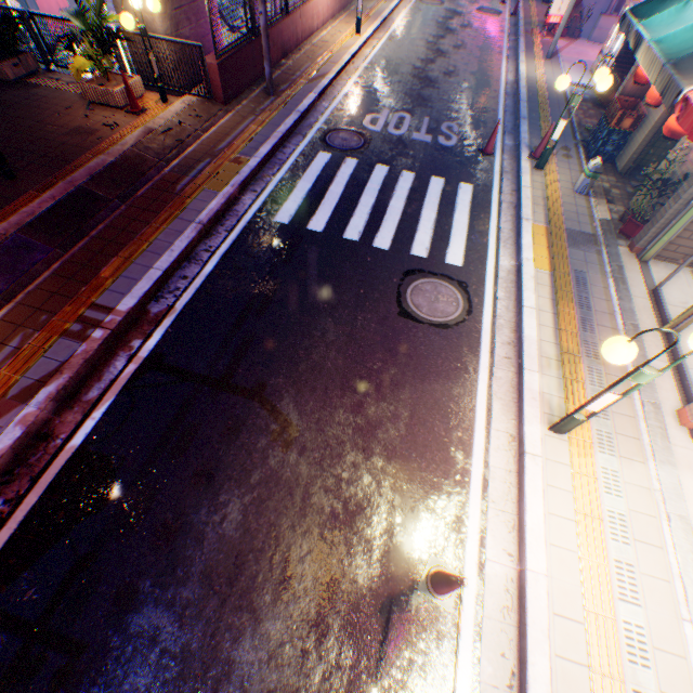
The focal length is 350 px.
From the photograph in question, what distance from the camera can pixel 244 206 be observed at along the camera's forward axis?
24.9 feet

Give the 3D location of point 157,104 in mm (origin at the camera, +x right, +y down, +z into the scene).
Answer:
(-5019, -6428, 9203)

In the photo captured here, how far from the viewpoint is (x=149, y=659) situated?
3.39 meters

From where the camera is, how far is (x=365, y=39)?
1417 cm

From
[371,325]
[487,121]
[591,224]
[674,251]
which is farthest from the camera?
[487,121]

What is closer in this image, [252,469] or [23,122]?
[252,469]

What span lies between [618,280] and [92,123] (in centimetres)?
1227

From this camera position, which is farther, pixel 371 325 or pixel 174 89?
pixel 174 89

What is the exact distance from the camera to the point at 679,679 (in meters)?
3.44

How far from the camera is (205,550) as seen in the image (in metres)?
3.94

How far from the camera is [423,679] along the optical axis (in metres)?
3.46

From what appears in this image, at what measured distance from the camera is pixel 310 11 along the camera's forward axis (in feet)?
42.7

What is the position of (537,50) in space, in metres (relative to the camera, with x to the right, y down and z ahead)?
(8.29, -12.84, 15.02)

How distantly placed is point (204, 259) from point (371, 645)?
20.8ft

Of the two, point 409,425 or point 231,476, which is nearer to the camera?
point 231,476

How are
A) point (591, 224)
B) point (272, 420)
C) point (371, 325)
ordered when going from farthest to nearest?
point (591, 224) > point (371, 325) > point (272, 420)

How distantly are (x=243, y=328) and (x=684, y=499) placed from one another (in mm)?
6595

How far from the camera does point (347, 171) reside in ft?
28.6

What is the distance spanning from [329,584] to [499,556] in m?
2.03

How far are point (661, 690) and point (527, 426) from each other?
2738 mm

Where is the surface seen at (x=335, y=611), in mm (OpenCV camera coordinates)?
(-122, 2837, 3713)

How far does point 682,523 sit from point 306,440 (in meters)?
4.77

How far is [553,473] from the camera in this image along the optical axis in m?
4.52
